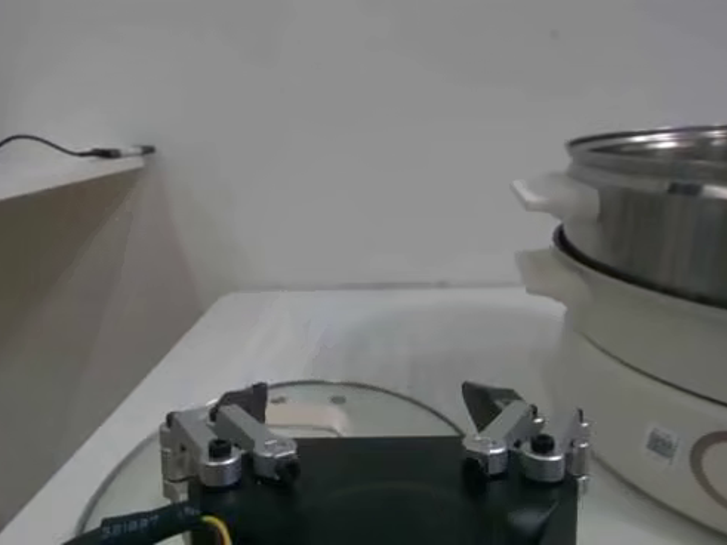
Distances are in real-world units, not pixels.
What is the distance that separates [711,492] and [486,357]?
248mm

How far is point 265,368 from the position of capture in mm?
507

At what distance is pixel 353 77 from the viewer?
62.8cm

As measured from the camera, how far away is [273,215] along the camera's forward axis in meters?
0.69

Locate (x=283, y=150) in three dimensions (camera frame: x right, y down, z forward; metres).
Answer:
(-0.110, -0.167, 0.665)

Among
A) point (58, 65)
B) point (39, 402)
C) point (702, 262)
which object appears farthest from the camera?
point (39, 402)

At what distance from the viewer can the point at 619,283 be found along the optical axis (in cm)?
29.2

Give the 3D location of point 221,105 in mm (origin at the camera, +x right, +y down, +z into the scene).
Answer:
(-194, -226, 653)

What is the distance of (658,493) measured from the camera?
300 millimetres

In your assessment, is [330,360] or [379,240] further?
[379,240]

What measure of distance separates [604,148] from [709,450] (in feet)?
0.79

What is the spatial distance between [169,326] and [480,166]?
1.739ft

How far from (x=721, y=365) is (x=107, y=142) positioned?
29.00 inches

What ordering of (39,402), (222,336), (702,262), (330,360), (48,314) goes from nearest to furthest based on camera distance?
1. (702,262)
2. (330,360)
3. (222,336)
4. (48,314)
5. (39,402)

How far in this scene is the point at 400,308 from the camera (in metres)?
0.64

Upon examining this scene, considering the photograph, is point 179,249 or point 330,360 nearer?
point 330,360

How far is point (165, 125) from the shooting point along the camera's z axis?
0.67m

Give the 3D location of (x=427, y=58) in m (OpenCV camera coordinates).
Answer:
(0.079, -0.267, 0.613)

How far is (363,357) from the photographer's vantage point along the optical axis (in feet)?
1.71

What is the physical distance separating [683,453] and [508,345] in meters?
0.26

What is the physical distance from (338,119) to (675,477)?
0.53m

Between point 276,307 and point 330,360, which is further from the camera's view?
point 276,307

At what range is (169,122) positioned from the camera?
0.67 meters
